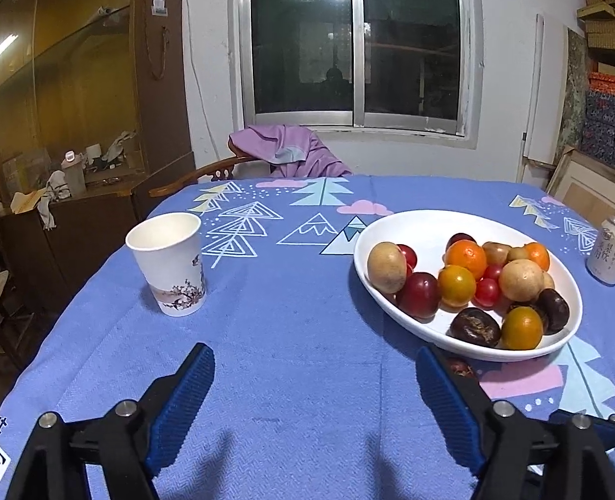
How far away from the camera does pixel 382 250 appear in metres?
0.232

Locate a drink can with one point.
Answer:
(610, 250)

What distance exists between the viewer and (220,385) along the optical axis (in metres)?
0.203

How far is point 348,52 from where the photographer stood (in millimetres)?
1208

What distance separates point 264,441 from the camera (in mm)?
165

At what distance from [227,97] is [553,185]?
1.662 meters

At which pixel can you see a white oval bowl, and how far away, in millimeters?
[422,222], 371 millimeters

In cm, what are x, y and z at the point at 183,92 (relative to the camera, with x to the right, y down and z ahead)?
(-57.4, -73.5, 117.4)

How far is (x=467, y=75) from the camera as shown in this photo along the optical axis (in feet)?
3.791

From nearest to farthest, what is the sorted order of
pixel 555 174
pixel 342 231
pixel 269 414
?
pixel 269 414
pixel 342 231
pixel 555 174

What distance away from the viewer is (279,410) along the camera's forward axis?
187 mm

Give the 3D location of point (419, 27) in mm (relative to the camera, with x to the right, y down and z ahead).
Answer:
(529, -1093, 1094)

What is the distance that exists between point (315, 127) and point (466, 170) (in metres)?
0.772

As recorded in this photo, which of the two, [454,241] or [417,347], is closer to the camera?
[417,347]

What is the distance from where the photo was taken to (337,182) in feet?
1.834

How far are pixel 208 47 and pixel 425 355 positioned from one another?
147.5 centimetres

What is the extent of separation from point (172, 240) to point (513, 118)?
1576 millimetres

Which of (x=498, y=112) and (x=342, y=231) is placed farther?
(x=498, y=112)

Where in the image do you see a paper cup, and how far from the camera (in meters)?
[170, 265], 0.239 meters

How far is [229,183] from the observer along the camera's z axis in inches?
23.13
